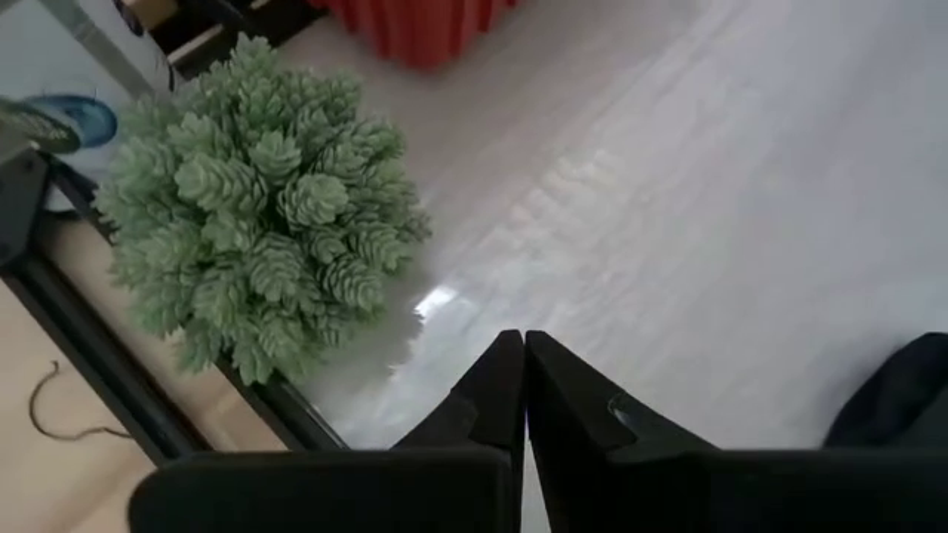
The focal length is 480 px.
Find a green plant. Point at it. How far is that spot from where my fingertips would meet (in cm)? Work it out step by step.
Where the fingertips would meet: at (522, 355), depth ≈ 11.0 cm
Green plant: at (258, 200), depth ≈ 19.6 cm
Forward = object depth - fingertip depth = 19.6 - 11.0 = 8.6 cm
Right of the fingertips ≈ -10.0 cm
Down from the fingertips ≈ -4.8 cm
Total distance = √(forward² + right² + down²) = √(8.6² + (-10.0)² + (-4.8)²) = 14.0 cm
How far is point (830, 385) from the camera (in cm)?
31.3
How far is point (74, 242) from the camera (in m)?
0.308
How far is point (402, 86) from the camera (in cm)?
36.3
